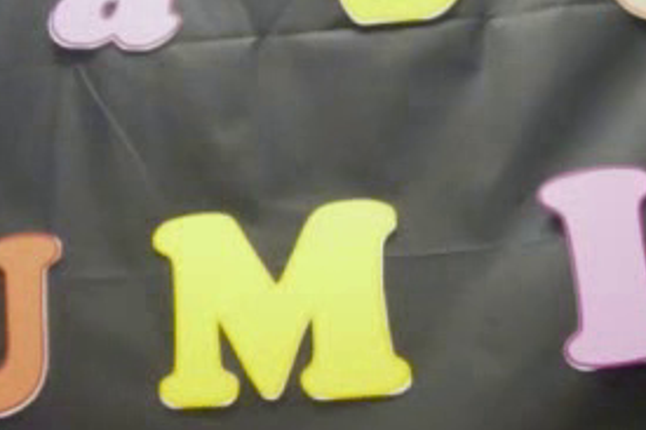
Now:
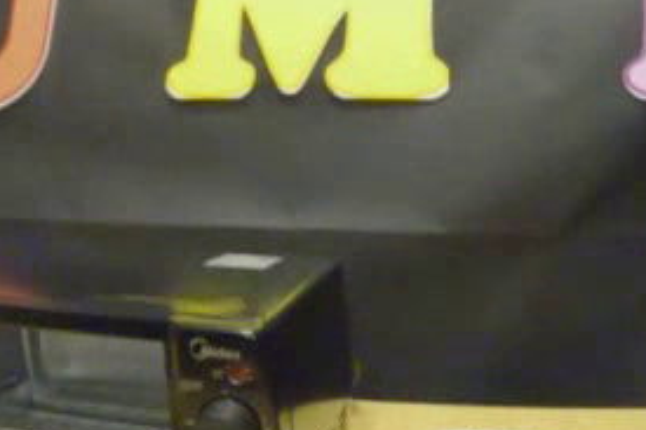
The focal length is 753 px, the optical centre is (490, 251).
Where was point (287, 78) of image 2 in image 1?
[268, 385]
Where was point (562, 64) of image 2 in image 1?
[509, 348]
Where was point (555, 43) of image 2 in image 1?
[500, 329]
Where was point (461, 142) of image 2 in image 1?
[429, 426]
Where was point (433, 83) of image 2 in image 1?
[397, 379]
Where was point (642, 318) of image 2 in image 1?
out of view
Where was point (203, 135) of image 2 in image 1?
out of view
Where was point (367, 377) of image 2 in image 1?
out of view
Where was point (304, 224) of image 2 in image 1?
out of view
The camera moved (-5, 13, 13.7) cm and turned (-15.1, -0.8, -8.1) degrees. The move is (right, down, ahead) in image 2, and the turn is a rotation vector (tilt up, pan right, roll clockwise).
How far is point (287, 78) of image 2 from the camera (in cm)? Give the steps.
Same point in image 1: (268, 385)
Lens distortion: too large to triangulate
Depth ≈ 87.2 cm
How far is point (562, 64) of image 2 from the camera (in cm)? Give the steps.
Same point in image 1: (509, 348)
Lens distortion: too large to triangulate
Depth ≈ 87.6 cm
